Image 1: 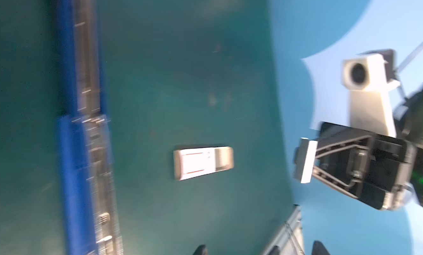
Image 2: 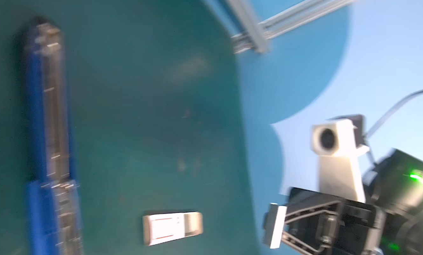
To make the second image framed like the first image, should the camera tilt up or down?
Down

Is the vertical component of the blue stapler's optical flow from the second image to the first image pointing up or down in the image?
Up

